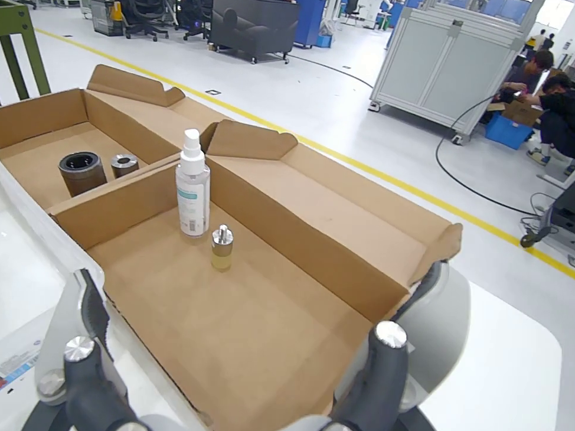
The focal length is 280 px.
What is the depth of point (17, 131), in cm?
49.1
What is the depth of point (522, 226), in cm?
162.7
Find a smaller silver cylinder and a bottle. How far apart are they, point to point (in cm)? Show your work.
Smaller silver cylinder: at (124, 164), depth ≈ 40.6 cm
Bottle: at (193, 175), depth ≈ 32.4 cm
Offset across the image ≈ 12.3 cm
Depth offset = 40.6 - 32.4 = 8.2 cm
Straight-line distance = √(offset across the image² + depth offset²) = √(12.3² + 8.2²) = 14.8 cm
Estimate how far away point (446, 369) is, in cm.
7.9
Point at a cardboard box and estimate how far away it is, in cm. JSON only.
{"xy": [258, 341], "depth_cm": 30.5}
